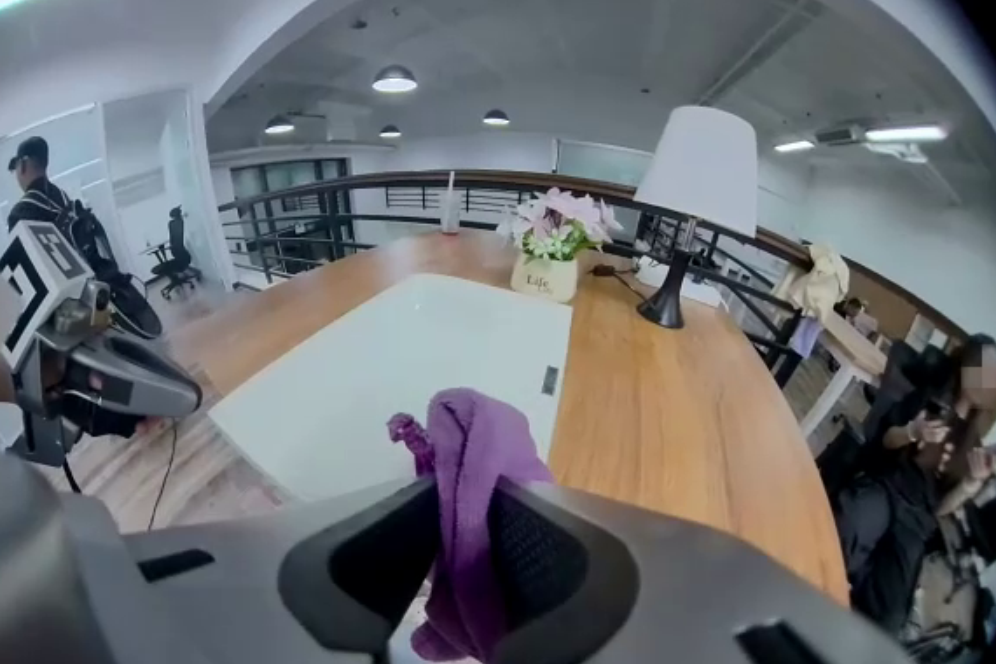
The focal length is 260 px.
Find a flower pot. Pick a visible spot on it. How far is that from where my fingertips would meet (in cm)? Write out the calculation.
Where the fingertips would meet: pixel (446, 477), depth ≈ 10.7 cm
Flower pot: pixel (539, 276), depth ≈ 44.9 cm
Ahead = object depth - fingertip depth = 44.9 - 10.7 = 34.2 cm
Right of the fingertips ≈ 14.2 cm
Down from the fingertips ≈ -18.9 cm
Distance = sqrt(ahead^2 + right^2 + down^2) = sqrt(34.2^2 + 14.2^2 + (-18.9)^2) = 41.6 cm
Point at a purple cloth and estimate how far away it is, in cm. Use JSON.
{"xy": [477, 442], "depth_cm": 9.6}
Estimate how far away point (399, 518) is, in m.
0.08
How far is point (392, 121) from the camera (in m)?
4.98
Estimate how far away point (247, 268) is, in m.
2.65
